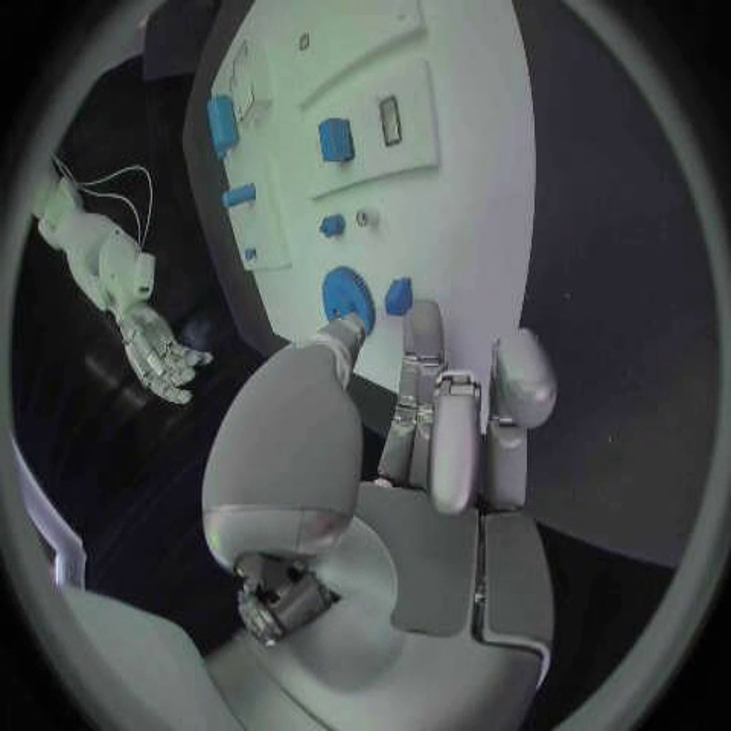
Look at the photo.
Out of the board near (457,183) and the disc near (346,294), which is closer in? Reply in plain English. Between the board near (457,183) and the disc near (346,294), the lens is nearest to the board.
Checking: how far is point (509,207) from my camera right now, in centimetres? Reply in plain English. Relative to the camera, point (509,207) sits at a depth of 8.2 cm.
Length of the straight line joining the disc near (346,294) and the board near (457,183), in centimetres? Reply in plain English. The distance from the disc near (346,294) to the board near (457,183) is 11.7 cm.
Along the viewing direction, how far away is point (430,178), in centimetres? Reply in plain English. From the lens, point (430,178) is about 10.0 cm away.
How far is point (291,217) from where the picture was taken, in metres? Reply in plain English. From the lens, point (291,217) is about 0.186 m away.
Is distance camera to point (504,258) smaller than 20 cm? Yes.
